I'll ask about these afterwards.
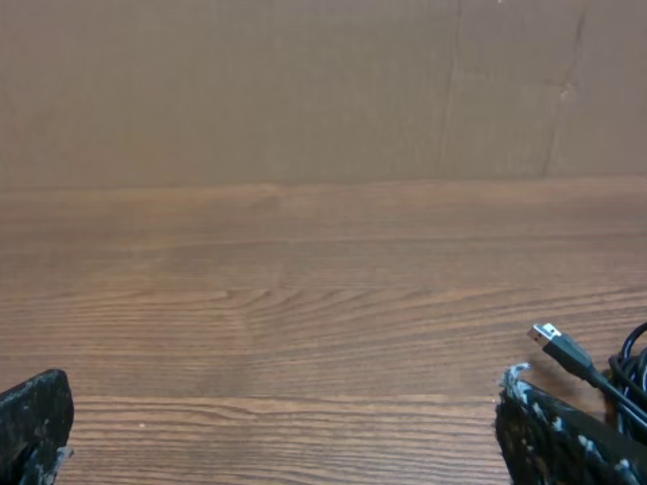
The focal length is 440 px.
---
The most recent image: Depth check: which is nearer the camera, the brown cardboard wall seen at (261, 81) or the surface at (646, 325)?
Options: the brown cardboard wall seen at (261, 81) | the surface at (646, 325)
the surface at (646, 325)
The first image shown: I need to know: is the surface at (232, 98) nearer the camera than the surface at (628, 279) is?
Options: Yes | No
No
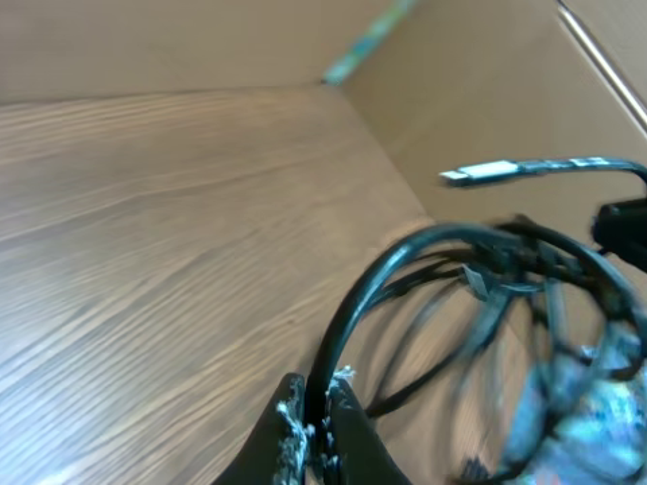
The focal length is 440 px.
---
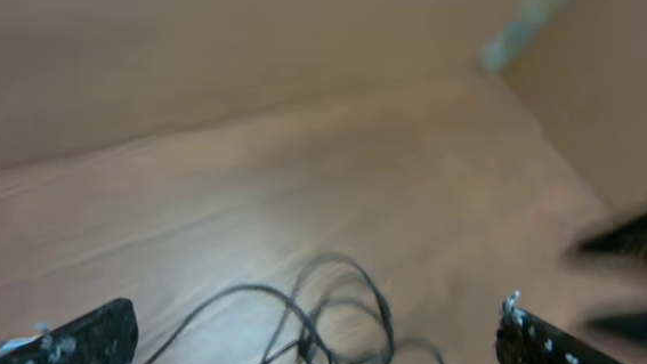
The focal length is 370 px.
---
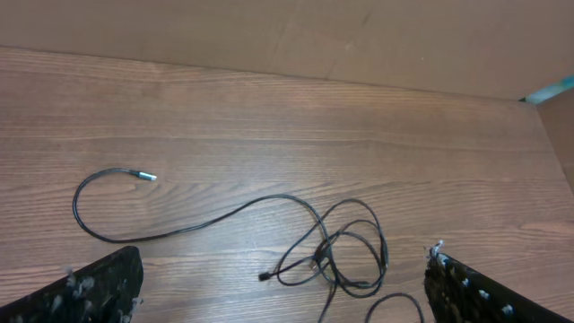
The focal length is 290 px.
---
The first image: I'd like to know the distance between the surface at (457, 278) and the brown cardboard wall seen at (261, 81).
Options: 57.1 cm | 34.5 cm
34.5 cm
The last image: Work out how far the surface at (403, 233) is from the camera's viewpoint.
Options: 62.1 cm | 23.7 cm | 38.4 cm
62.1 cm
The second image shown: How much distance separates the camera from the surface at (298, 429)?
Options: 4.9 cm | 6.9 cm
6.9 cm
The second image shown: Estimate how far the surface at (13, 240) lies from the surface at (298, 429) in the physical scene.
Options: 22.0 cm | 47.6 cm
47.6 cm
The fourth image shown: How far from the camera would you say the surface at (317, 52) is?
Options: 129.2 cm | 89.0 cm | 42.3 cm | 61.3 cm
61.3 cm
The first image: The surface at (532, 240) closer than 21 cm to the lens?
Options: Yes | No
No
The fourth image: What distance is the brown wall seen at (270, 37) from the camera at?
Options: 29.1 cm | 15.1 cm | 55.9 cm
55.9 cm
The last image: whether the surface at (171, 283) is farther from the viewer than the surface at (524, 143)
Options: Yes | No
No
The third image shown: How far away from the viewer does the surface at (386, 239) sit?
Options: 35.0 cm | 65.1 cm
65.1 cm
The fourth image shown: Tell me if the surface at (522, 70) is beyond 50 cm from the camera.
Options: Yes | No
Yes
